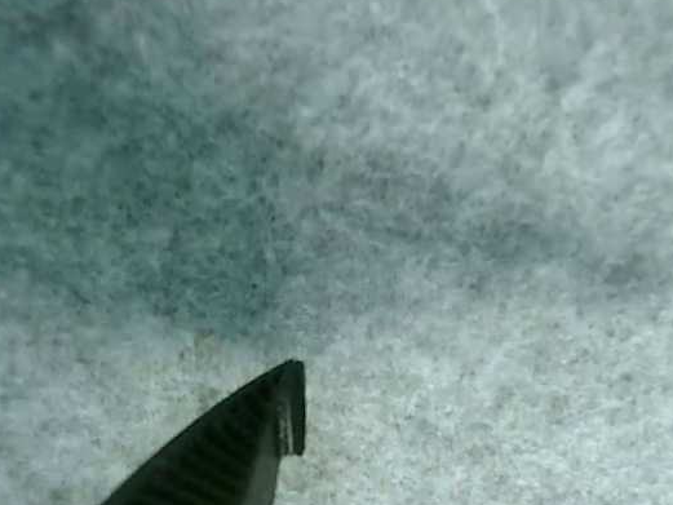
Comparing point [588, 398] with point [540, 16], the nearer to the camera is point [540, 16].
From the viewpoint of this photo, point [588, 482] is 13.7 cm away.
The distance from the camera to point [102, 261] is 12.4 cm.
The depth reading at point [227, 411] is 10.5 cm.
